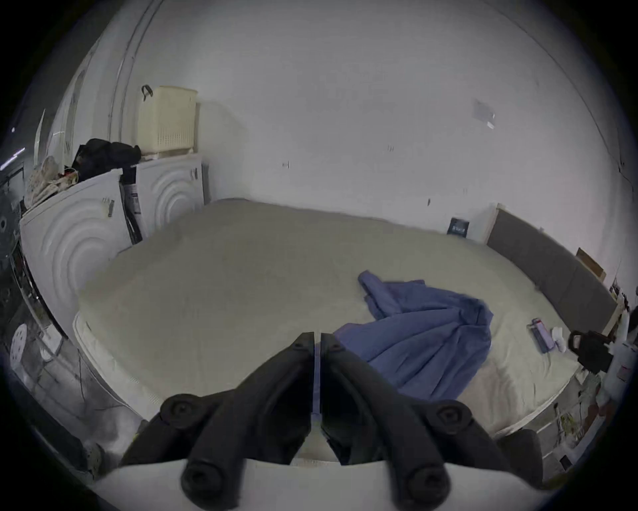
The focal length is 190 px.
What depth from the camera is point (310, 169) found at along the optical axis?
1.103 m

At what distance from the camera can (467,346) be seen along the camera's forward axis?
0.321m

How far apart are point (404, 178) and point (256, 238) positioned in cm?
96.1

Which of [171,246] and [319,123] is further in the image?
[319,123]

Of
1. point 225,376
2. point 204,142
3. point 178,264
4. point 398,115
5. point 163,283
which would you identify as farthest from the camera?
point 204,142

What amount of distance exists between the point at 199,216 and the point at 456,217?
64.42 inches

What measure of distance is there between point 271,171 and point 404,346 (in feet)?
3.913

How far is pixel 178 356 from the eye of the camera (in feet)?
0.852

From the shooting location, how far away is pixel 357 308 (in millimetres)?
440

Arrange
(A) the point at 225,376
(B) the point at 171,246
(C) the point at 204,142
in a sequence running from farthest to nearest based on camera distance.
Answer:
(C) the point at 204,142 > (B) the point at 171,246 > (A) the point at 225,376

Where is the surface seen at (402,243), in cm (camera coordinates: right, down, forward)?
(39.0, -6.0, 83.0)

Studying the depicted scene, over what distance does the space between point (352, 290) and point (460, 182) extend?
116.9cm

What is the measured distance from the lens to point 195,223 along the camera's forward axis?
758mm

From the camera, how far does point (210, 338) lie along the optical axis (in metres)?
0.311

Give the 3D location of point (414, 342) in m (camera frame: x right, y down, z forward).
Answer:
(0.202, 0.183, 0.342)

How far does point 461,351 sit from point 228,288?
58.3 centimetres

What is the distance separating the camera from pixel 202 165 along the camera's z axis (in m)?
1.139

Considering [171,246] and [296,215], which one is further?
[296,215]

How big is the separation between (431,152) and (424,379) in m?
1.223

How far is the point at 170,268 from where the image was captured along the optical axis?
46.4cm

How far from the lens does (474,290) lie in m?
0.546

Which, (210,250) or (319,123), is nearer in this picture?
(210,250)

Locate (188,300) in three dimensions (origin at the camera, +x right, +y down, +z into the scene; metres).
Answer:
(-0.320, 0.108, 0.380)
